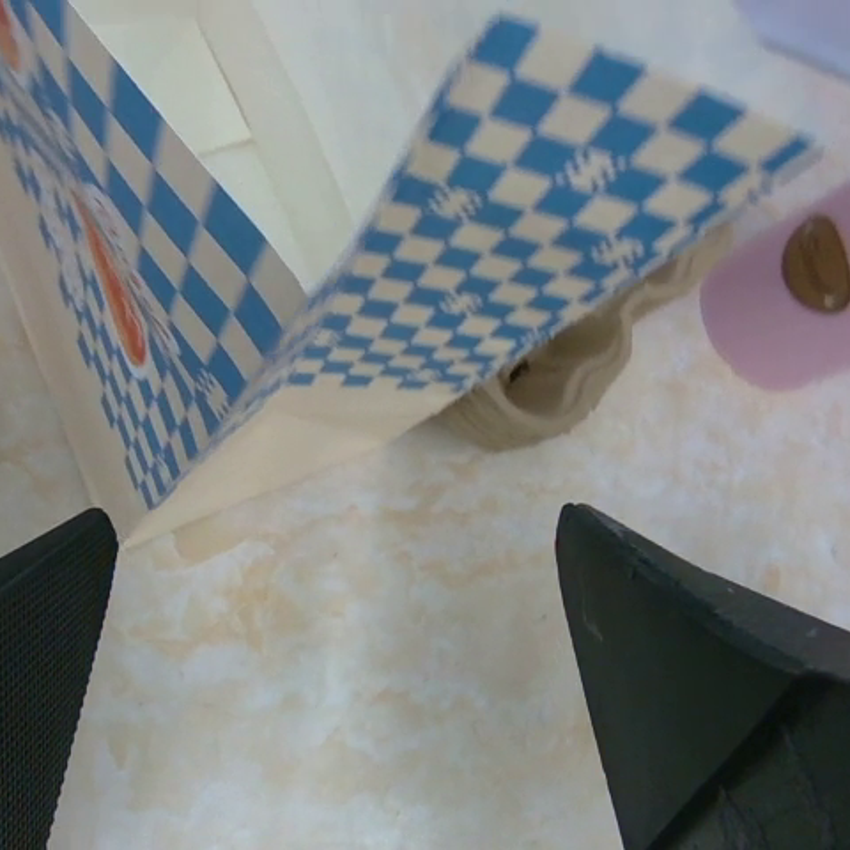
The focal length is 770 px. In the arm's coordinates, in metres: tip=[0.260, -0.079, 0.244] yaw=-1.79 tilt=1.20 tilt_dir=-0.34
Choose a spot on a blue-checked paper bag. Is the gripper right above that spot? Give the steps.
Blue-checked paper bag: at (231, 381)
Spot straight below the gripper: (183, 610)
Error right in the picture ≈ -0.022 m (as if seen from straight overhead; perspective puts the point's pixel right of the landing spot)
Error up in the picture ≈ 0.027 m
Picture right, in the arm's axes = (cos(yaw), sin(yaw)) = (cos(-1.79), sin(-1.79)) = (-0.217, -0.976)
Picture up, in the arm's axes = (-sin(yaw), cos(yaw)) = (0.976, -0.217)
Move = error right · picture right + error up · picture up = -0.022 · (-0.217, -0.976) + 0.027 · (0.976, -0.217) = (0.031, 0.016) m
Target = tip + move = (0.260, -0.079) + (0.031, 0.016) = (0.291, -0.063) m
Length of the move = √(0.031² + 0.016²) = 0.035 m
Lined up (within 0.02 m)? 0.035 ≥ 0.02, so no
